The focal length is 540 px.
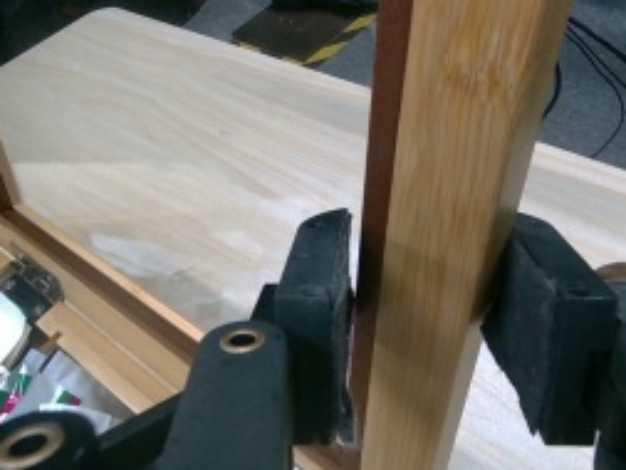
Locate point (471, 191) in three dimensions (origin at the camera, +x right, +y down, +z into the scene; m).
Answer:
(0.022, -0.006, 0.071)

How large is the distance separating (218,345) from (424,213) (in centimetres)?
3.3

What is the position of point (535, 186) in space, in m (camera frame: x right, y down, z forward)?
(0.131, -0.028, 0.303)

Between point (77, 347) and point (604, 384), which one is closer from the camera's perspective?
point (604, 384)

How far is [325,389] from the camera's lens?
0.248ft

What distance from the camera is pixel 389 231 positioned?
0.08 meters

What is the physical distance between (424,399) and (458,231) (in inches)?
1.41

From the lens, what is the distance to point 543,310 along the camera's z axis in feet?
0.24

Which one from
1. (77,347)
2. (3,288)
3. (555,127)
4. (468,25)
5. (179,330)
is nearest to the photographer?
(468,25)

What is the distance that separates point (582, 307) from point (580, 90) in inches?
54.47

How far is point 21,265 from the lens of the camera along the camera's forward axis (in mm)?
243

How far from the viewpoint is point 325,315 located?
73 millimetres

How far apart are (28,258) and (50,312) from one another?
0.03 meters

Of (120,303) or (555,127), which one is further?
(555,127)

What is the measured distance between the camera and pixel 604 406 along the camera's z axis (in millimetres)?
69

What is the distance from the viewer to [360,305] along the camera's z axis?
95 millimetres

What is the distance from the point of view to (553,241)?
8.4cm

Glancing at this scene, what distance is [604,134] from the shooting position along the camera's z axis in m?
1.15

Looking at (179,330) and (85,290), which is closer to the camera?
(179,330)

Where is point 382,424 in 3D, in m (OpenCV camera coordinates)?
(0.014, 0.037, 0.106)

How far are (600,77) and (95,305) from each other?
54.53 inches

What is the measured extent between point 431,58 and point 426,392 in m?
0.06

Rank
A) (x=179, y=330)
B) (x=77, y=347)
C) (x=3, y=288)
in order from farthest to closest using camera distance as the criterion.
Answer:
(x=3, y=288) → (x=77, y=347) → (x=179, y=330)
